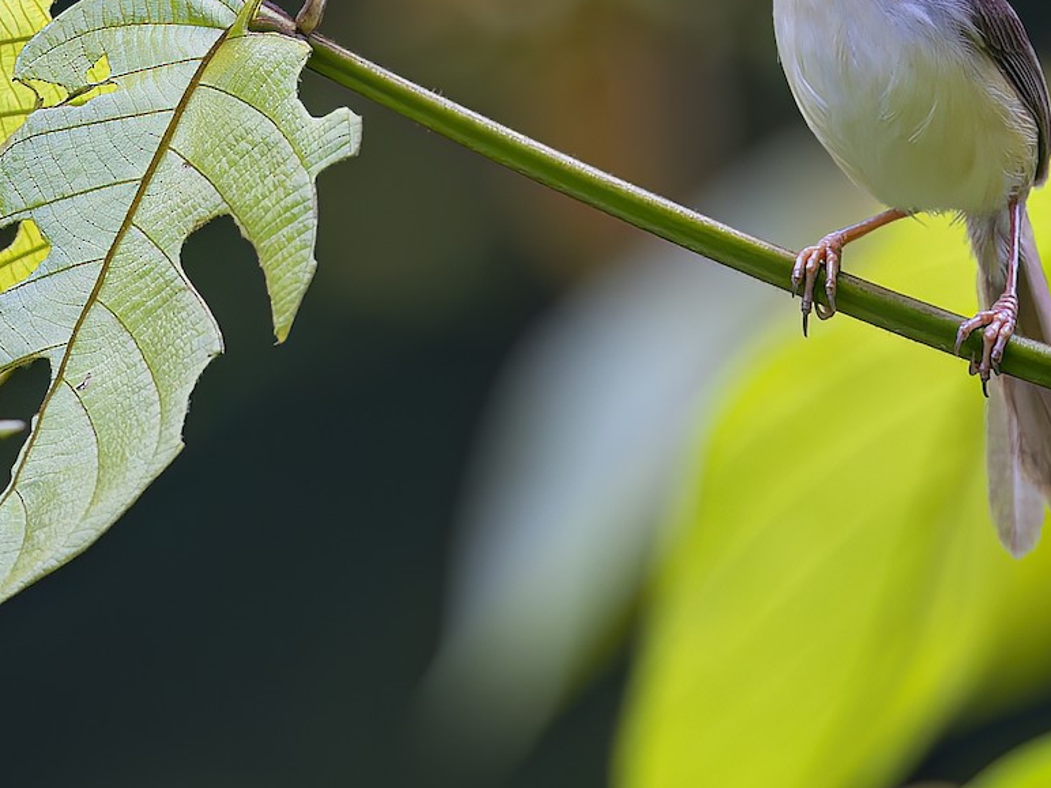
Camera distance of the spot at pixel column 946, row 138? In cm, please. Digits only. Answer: 39.4
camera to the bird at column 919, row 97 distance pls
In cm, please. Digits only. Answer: 38.9
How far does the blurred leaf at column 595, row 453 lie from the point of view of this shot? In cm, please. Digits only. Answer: 40.9
